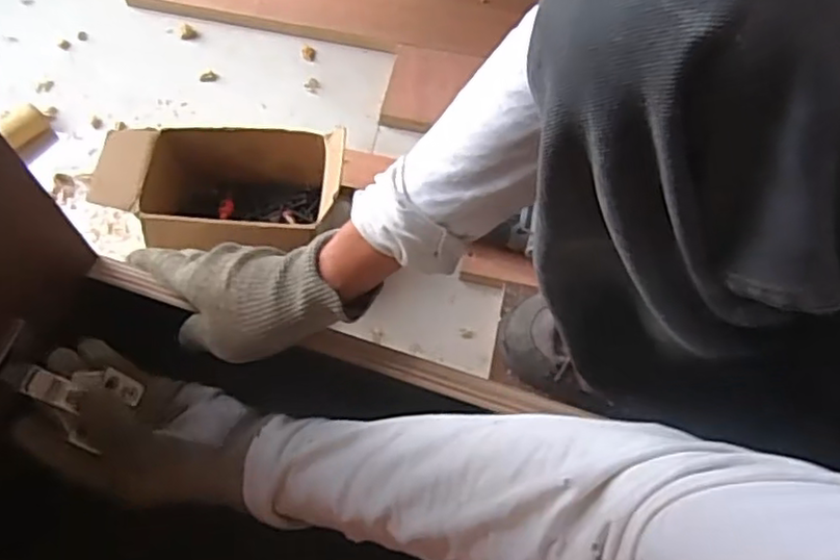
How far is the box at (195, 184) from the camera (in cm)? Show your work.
Edge pixels: (89, 186), (340, 191)
Real size ≈ 22.7 cm
Size in the image = √((340 − 89)² + (191 − 186)²) = 251 px
Focal length ≈ 690 px
Depth = focal length × real size ÷ size in the image = 690 × 22.7 ÷ 251 = 62.4 cm
